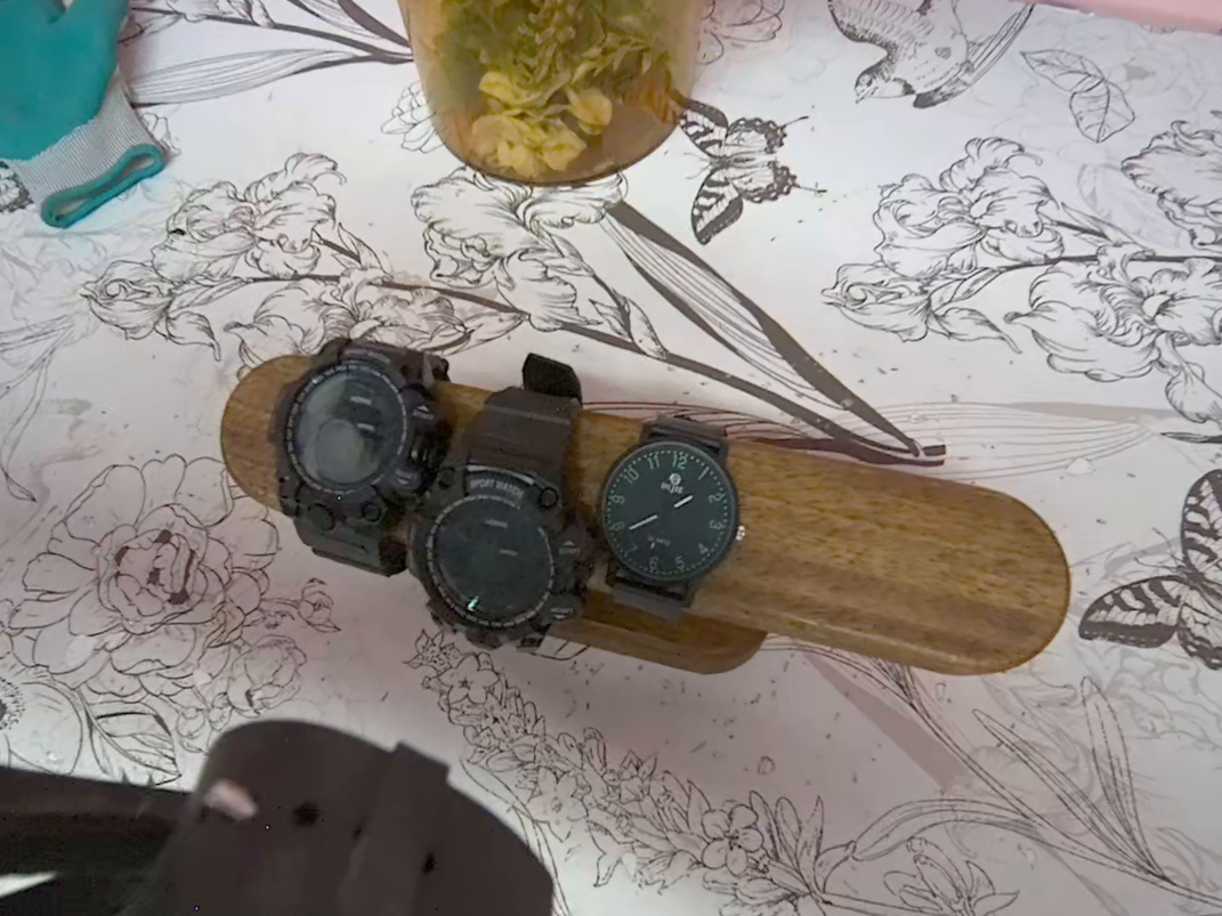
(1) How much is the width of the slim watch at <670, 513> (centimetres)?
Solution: about 3.9cm
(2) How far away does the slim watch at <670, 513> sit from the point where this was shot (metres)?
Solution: about 0.218m
